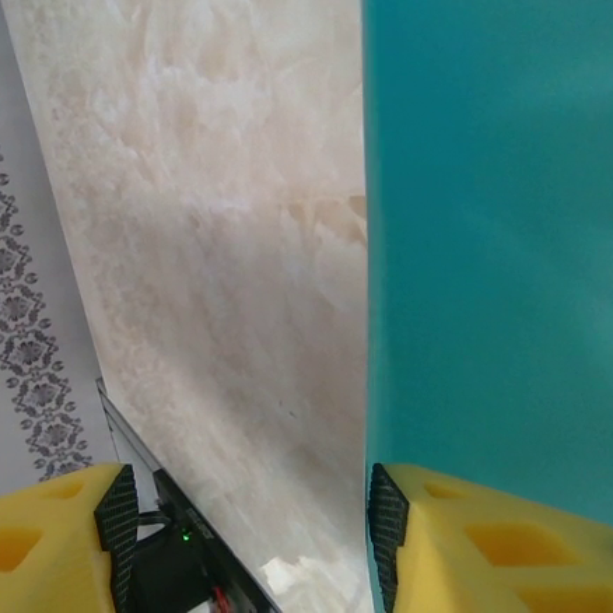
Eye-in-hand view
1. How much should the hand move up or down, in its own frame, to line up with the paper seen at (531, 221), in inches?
up 1.2 inches
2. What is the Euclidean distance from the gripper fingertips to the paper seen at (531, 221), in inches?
3.4 inches
